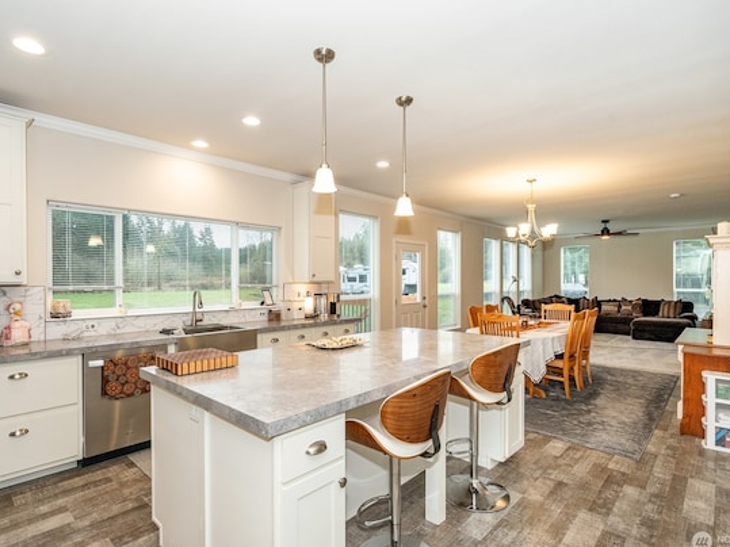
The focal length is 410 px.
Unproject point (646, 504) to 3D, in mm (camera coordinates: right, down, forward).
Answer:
(1694, 1390, 2477)

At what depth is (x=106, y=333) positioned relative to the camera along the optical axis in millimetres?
3484

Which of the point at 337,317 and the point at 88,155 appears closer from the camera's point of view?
the point at 88,155

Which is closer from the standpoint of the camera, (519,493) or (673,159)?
(519,493)

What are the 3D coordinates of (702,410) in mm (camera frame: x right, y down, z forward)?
(2856, 1166, 3503)

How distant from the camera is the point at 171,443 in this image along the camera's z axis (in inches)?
74.7

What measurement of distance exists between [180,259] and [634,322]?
9.14m

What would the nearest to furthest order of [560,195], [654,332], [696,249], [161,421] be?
[161,421]
[560,195]
[654,332]
[696,249]

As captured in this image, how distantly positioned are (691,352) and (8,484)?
5.26 m

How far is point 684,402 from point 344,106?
3797 millimetres

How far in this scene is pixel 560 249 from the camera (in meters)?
12.3

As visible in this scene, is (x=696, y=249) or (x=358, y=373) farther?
(x=696, y=249)

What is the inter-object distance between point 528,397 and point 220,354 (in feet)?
12.3

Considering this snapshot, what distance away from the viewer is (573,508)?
96.0 inches

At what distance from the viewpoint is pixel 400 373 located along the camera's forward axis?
1985 millimetres

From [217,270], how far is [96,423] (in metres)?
1.87

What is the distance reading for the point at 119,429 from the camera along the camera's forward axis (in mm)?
3062

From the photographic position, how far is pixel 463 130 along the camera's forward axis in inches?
142

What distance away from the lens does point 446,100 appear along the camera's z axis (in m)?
3.00

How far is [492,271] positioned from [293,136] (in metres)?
7.32

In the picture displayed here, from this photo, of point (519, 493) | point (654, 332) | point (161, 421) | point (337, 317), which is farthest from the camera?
point (654, 332)

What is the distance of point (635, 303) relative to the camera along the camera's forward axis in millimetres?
9867

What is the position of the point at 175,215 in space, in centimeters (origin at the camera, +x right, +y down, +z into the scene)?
(-189, -57, 404)
